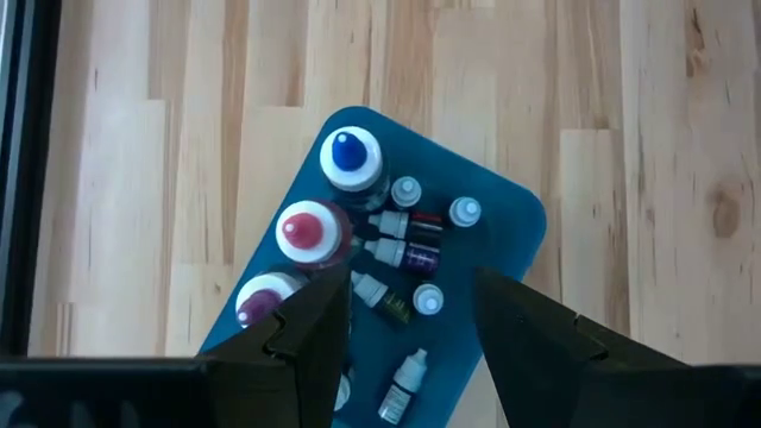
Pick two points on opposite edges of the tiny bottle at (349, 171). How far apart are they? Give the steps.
Actual span ~ 2.6 cm
Edges: (328, 179), (383, 160)
Span in pixels = sqrt((383 - 328)**2 + (179 - 160)**2) = 58 px
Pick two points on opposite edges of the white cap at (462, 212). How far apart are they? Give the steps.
Actual span ~ 1.7 cm
Edges: (450, 212), (480, 212)
Span in pixels = 480 - 450 = 30 px
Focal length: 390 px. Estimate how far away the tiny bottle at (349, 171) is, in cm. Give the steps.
Depth = focal length * actual span / span in pixels = 390 * 2.6 / 58 = 17.5 cm
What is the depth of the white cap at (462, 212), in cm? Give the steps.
Depth = focal length * actual span / span in pixels = 390 * 1.7 / 30 = 22.1 cm
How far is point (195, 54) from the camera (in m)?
0.28
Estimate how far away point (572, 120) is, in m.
0.27
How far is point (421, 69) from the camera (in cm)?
27.2
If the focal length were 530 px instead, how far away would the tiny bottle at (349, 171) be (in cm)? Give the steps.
Depth = focal length * actual span / span in pixels = 530 * 2.6 / 58 = 23.8 cm
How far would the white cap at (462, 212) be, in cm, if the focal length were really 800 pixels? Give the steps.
Depth = focal length * actual span / span in pixels = 800 * 1.7 / 30 = 45.3 cm
